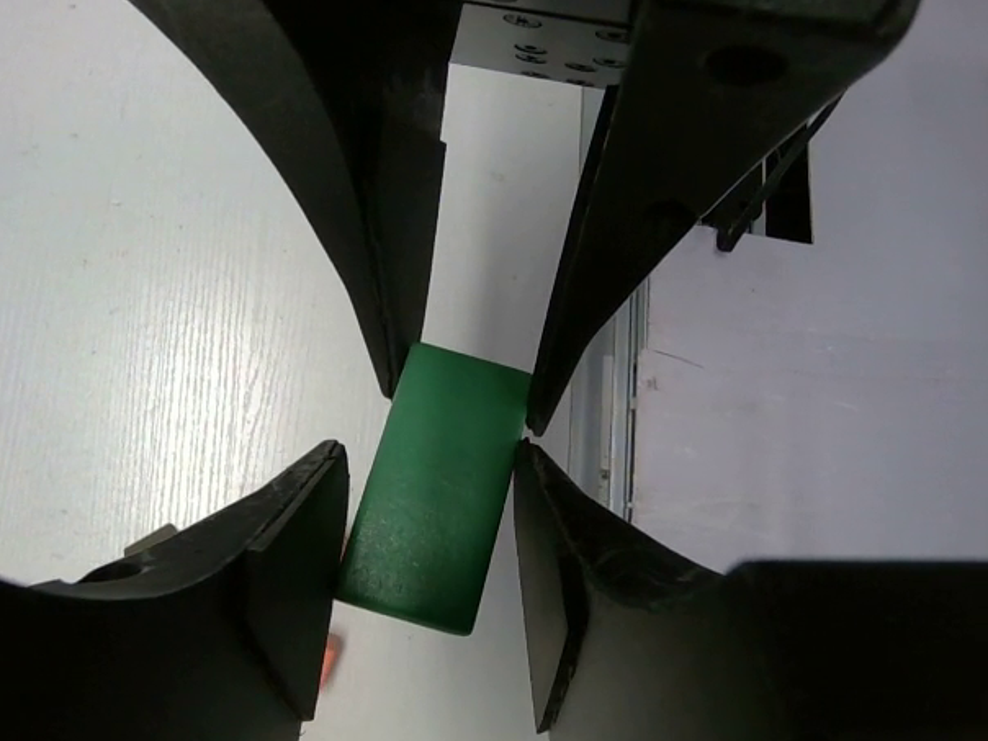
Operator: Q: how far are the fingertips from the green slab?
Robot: Approx. 16 mm.
